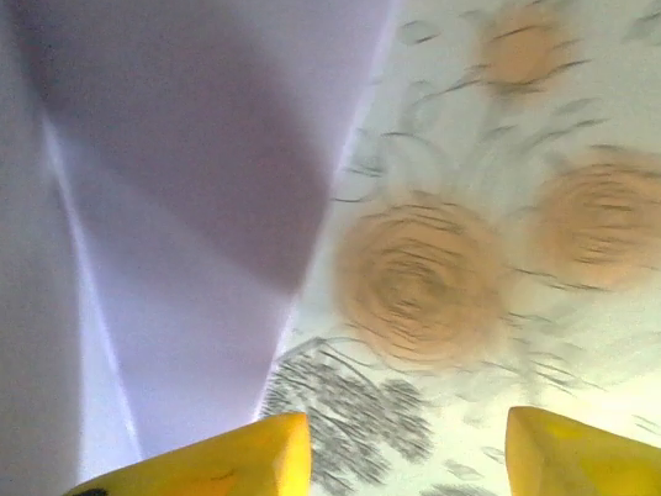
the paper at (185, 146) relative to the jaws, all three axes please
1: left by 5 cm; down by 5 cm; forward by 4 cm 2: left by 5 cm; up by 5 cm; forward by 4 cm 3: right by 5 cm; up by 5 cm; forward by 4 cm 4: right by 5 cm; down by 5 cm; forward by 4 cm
2
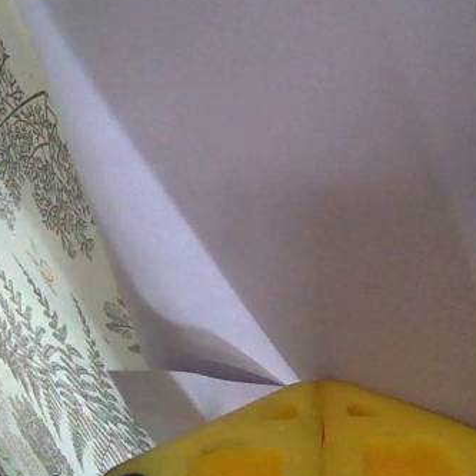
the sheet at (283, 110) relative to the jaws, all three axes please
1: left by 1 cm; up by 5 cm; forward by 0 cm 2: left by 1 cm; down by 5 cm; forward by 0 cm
1
